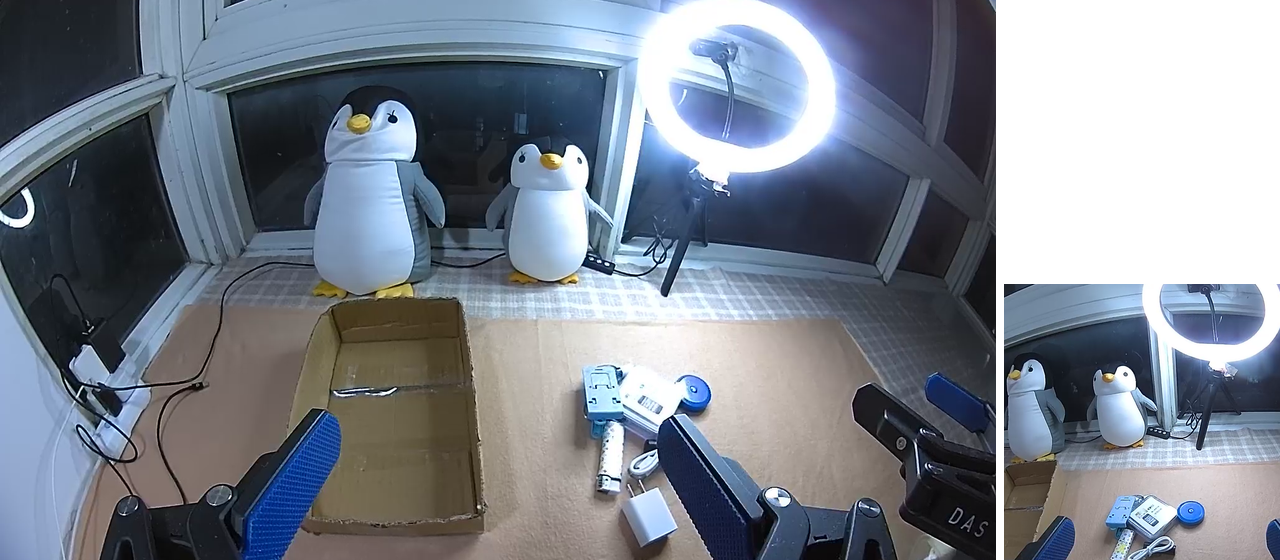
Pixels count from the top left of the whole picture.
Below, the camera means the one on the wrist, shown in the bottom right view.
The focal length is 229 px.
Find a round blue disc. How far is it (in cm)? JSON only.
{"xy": [1191, 513], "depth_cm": 39.4}
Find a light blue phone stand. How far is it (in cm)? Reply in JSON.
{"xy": [1119, 512], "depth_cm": 38.0}
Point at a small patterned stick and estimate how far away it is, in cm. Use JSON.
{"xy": [1121, 551], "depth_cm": 33.9}
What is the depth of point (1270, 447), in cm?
55.4
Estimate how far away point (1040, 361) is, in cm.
49.2
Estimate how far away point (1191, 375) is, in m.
0.575
